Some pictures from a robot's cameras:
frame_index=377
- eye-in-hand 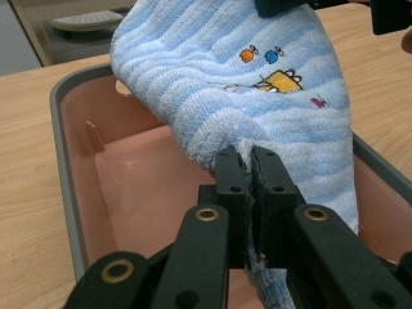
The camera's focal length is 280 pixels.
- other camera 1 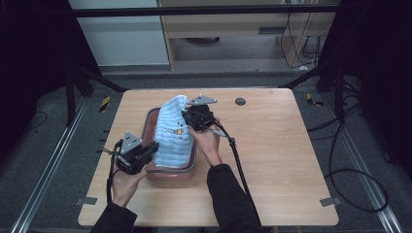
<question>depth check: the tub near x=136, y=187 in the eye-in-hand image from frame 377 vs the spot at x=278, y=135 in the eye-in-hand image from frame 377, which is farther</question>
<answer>The tub near x=136, y=187 in the eye-in-hand image from frame 377</answer>
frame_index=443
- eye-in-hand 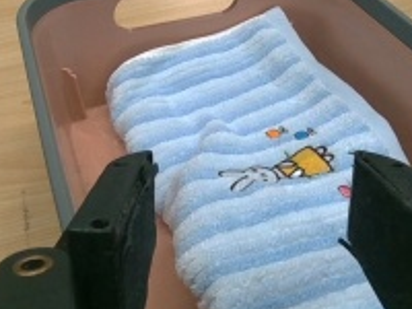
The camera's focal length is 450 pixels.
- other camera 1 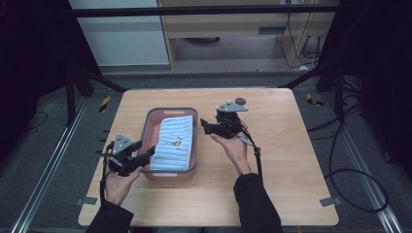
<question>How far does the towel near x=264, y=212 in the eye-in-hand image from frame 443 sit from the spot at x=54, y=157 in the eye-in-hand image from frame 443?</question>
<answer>About 9.2 centimetres</answer>
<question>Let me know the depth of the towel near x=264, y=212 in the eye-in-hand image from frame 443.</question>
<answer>About 19.8 centimetres</answer>
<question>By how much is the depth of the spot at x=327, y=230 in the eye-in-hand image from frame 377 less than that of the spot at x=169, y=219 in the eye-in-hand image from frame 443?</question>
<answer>15.0 centimetres</answer>
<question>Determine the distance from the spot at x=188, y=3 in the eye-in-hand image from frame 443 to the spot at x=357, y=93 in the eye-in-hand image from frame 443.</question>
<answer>About 18.7 centimetres</answer>
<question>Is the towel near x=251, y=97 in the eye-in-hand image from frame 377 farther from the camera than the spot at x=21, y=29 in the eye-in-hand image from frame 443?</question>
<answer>Nope</answer>
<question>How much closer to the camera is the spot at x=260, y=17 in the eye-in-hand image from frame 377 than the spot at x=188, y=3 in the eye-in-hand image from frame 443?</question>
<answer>20.1 centimetres</answer>
